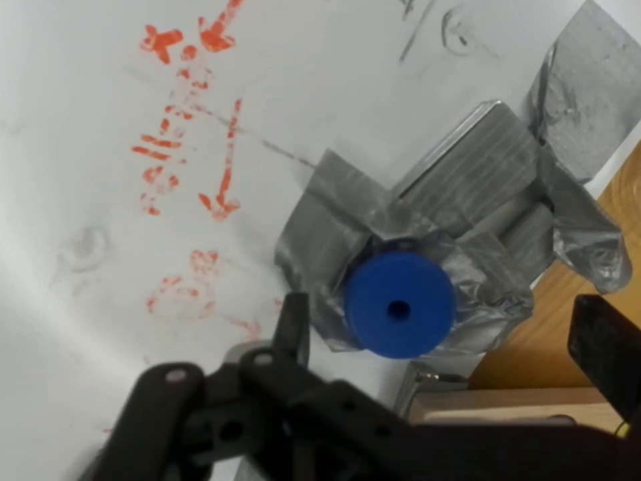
Distance of the spot at (522, 377) from camera < 10 cm? Answer yes or no.
Answer: no
Taking depth into account, what's the distance between the spot at (23, 243) and the spot at (372, 327) in cm?
Answer: 11.4
distance camera the spot at (372, 327)
Answer in cm.
Answer: 16.6
Given 10 cm, is the spot at (414, 45) nearer the camera than that? Answer yes or no.
Answer: no
So how far is the spot at (207, 261) from the spot at (414, 45) in cm?
Answer: 9.9
Along the viewing direction, how far away is the spot at (260, 198) in cm?
Answer: 16.5
